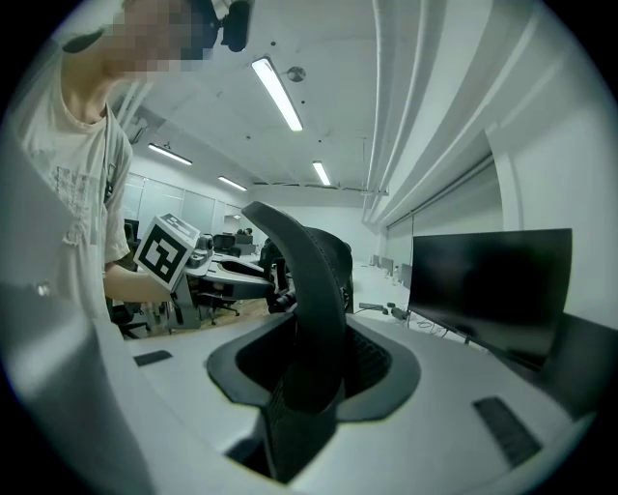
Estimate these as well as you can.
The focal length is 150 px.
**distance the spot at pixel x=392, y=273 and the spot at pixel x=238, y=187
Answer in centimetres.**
506.8 cm

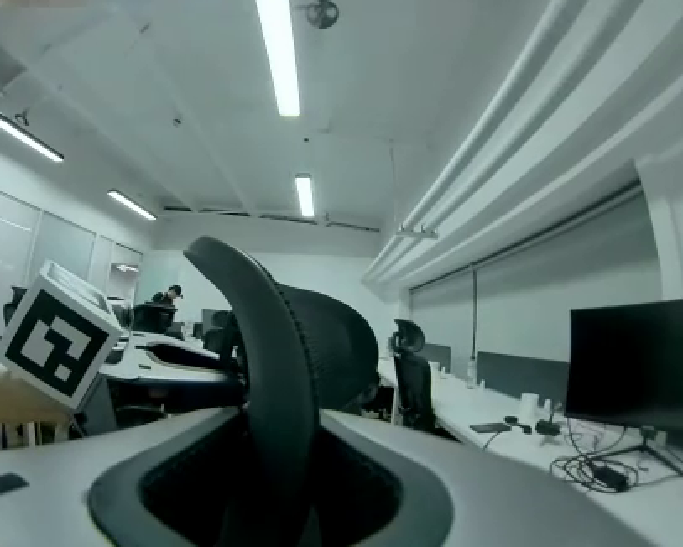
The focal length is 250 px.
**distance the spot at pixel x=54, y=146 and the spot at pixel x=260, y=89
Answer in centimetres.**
343.1 cm

